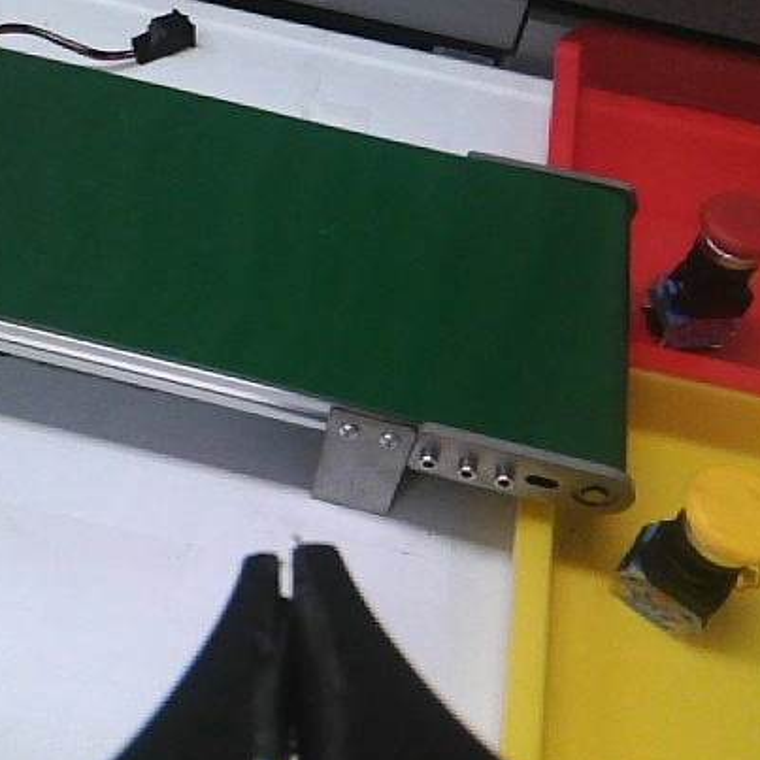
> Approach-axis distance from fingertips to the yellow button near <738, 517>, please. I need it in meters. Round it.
0.18 m
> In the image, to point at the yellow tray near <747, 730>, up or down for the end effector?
down
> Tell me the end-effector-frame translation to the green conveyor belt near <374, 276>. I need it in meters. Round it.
0.03 m right; 0.03 m down; 0.27 m forward
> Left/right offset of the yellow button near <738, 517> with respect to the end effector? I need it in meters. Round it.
0.15 m right
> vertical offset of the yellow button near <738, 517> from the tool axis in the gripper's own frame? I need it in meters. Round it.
0.09 m down
